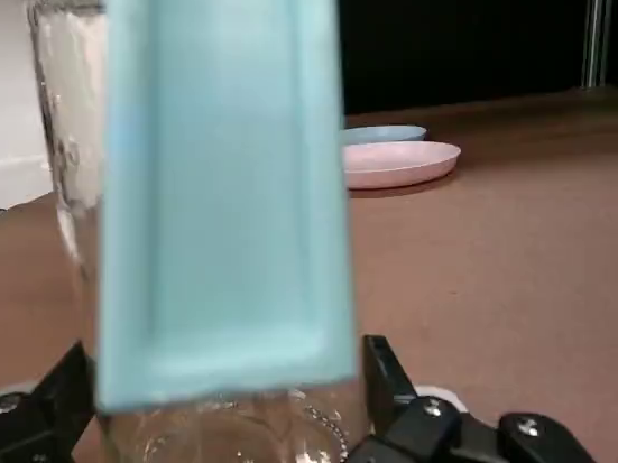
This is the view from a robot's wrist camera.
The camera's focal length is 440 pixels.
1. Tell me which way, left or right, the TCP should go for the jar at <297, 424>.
Pretty sure it's right.
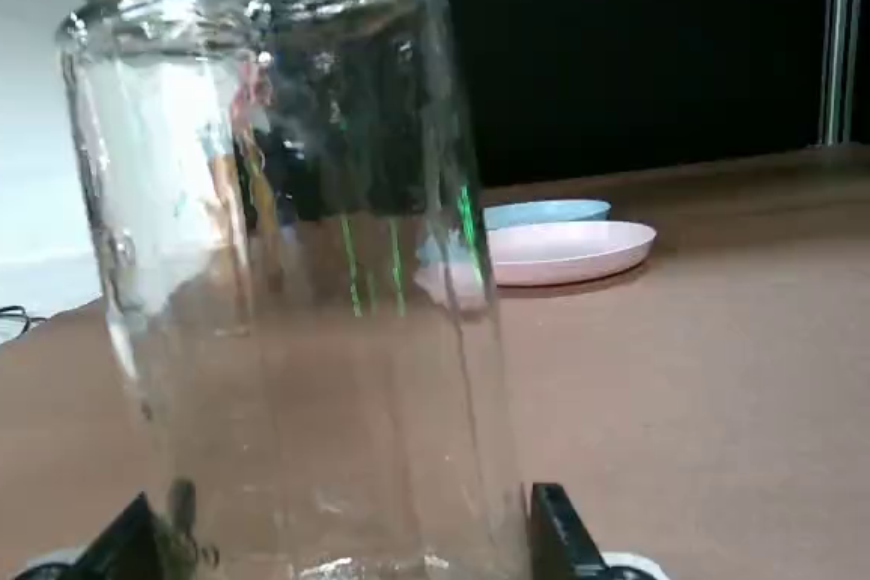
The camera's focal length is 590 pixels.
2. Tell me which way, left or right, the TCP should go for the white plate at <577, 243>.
Pretty sure it's right.
